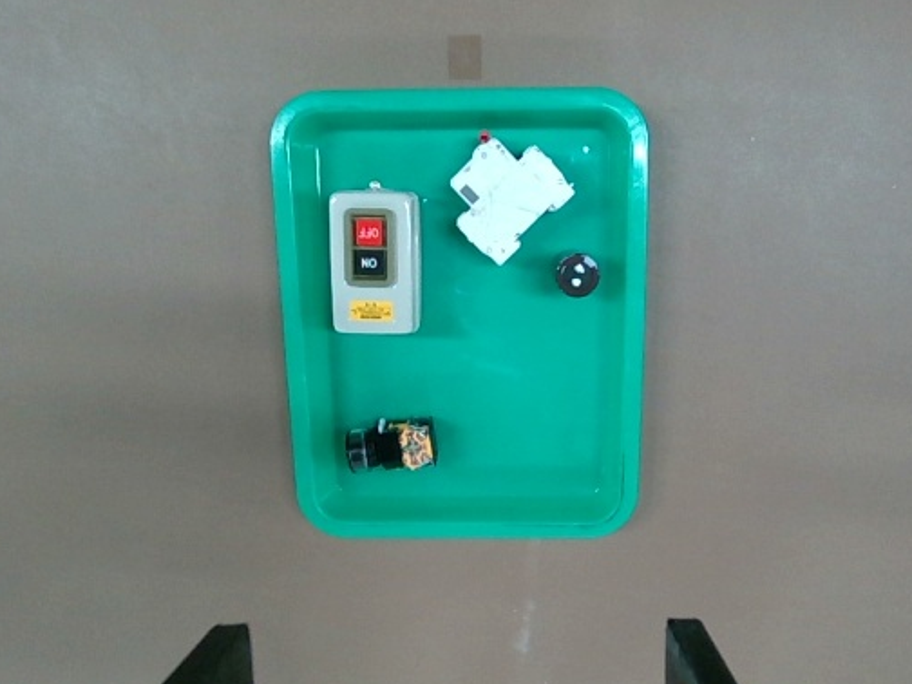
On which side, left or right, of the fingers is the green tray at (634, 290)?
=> Pretty sure it's right.
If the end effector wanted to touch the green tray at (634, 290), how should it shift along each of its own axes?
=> Move the gripper 10.0 cm right, 8.9 cm up and 34.5 cm forward.
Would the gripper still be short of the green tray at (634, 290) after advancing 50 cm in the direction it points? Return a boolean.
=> False
